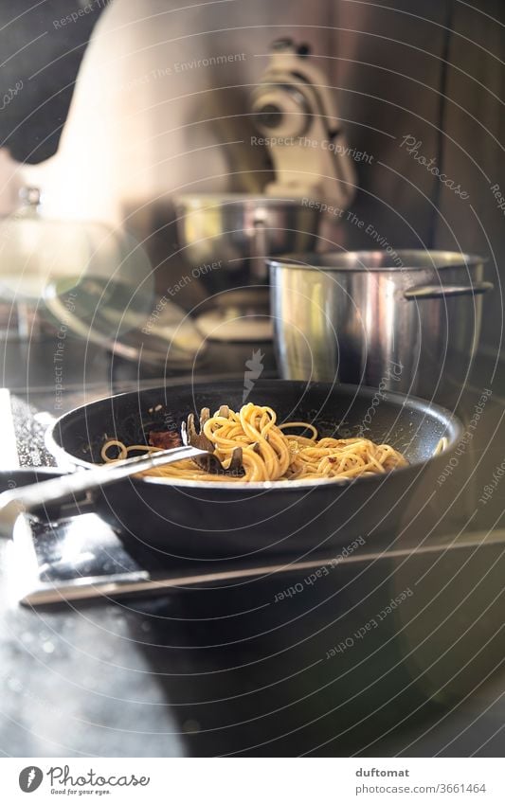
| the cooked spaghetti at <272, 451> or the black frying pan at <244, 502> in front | black frying pan |
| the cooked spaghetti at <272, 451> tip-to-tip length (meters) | 0.214 |
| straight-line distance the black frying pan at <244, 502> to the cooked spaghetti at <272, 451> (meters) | 0.117 |
